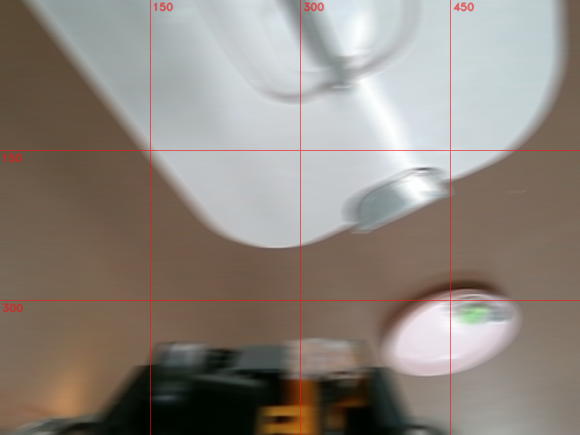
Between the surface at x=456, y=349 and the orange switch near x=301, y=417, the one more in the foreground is the orange switch near x=301, y=417.
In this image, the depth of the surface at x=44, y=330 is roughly 22 in.
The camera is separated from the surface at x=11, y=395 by 25 in.
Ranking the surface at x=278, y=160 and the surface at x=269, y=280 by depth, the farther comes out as the surface at x=269, y=280.
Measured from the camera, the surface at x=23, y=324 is 22 in away.
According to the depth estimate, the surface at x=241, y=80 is 10 in from the camera.
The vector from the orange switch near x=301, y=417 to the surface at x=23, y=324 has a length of 21 in.
